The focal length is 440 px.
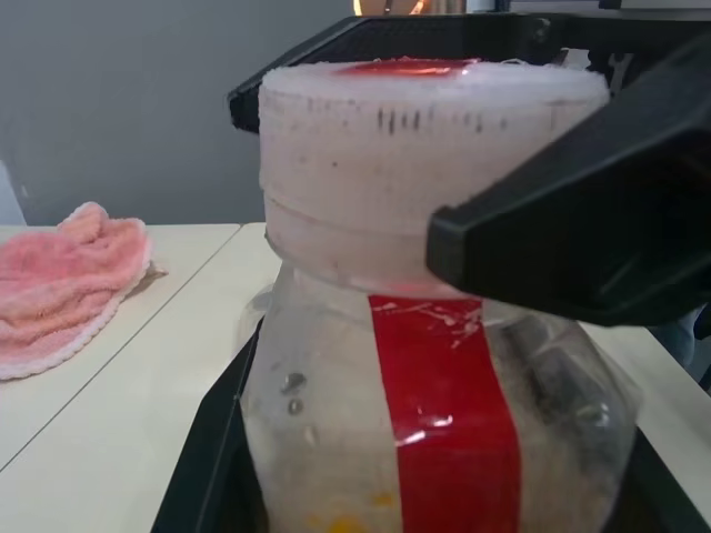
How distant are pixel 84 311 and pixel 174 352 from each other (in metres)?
0.104

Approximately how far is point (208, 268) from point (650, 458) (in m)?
0.441

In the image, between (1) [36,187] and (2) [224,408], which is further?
(1) [36,187]

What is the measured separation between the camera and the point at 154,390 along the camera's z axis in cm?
28.2

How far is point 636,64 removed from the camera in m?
0.087

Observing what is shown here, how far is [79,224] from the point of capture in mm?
505

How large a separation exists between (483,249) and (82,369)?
337 mm

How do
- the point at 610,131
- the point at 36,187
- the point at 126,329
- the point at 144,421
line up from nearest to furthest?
the point at 610,131, the point at 144,421, the point at 126,329, the point at 36,187

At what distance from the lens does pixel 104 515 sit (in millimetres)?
200

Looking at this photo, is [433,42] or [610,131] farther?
[433,42]

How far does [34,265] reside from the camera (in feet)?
1.288

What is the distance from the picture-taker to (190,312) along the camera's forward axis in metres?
0.371

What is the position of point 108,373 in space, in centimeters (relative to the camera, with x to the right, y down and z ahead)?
(-17.1, 7.1, 30.0)

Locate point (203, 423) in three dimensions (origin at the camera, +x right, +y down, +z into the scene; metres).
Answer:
(-0.022, 0.022, 0.062)

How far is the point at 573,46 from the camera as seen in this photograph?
94 mm

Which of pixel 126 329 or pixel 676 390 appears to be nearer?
pixel 676 390

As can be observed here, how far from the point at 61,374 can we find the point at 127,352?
42mm

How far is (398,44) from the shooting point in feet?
0.308

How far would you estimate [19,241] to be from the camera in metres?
0.410

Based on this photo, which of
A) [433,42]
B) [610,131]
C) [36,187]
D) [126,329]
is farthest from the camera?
[36,187]

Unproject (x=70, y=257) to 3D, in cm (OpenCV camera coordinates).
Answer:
(-27.2, -1.2, 41.4)

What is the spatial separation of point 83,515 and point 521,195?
0.243 metres

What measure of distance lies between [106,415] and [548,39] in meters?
0.290
